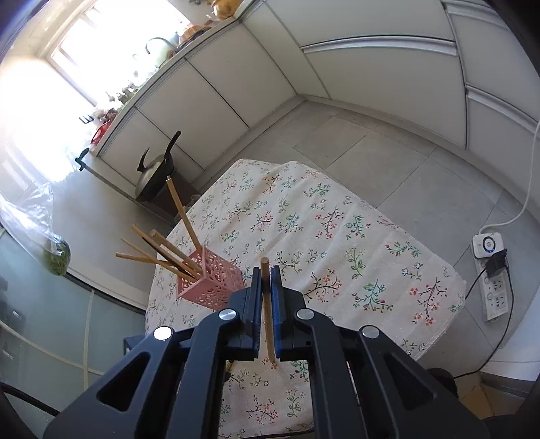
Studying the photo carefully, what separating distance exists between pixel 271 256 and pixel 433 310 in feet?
0.895

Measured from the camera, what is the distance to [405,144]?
605mm

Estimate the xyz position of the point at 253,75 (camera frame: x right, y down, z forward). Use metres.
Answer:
(-0.081, -0.888, 1.021)

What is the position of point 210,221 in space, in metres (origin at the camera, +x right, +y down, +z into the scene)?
(-0.148, -0.006, 0.537)

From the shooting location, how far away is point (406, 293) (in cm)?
20.2

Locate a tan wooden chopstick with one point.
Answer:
(267, 303)

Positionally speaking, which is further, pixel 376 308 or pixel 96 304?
pixel 96 304

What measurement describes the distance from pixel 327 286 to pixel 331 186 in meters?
0.187

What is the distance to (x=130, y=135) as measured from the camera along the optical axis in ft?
3.179

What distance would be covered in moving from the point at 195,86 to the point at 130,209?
0.793m

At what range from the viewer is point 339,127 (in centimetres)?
87.7

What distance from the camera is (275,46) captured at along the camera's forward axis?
2.665 feet

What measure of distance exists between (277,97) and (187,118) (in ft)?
1.902

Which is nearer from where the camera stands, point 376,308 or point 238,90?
point 376,308

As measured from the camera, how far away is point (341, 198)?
34.2 cm

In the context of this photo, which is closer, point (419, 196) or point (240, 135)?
point (419, 196)

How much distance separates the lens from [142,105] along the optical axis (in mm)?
900

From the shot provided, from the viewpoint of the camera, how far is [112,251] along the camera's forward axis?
2.338 ft
